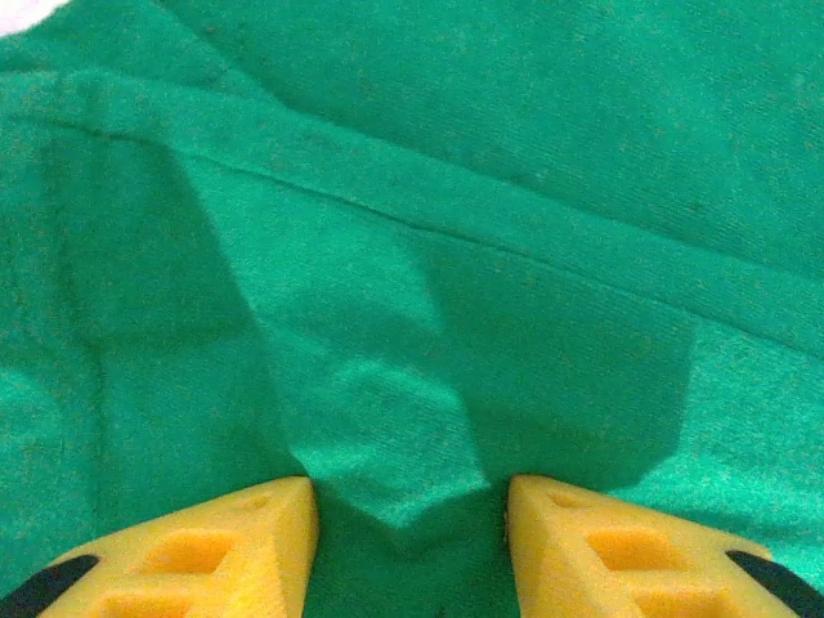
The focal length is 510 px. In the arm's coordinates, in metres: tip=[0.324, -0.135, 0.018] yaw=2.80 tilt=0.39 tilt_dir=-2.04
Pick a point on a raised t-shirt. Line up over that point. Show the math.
Raised t-shirt: pixel (515, 193)
Spot straight below the gripper: (408, 502)
Gap right in the picture ≈ 0.018 m
Gap up in the picture ≈ 0.055 m
Picture right, in the arm's axes = (cos(yaw), sin(yaw)) = (cos(2.80), sin(2.80)) = (-0.942, 0.335)
Picture up, in the arm's axes = (-sin(yaw), cos(yaw)) = (-0.335, -0.942)
Move = gap right × picture right + gap up × picture up = 0.018 × (-0.942, 0.335) + 0.055 × (-0.335, -0.942) = (-0.035, -0.046) m
New position = tip + move = (0.324, -0.135) + (-0.035, -0.046) = (0.289, -0.181) m
Distance to move = √((-0.035)² + (-0.046)²) = 0.058 m
Lined up already (within 0.02 m)? 0.058 ≥ 0.02, so no
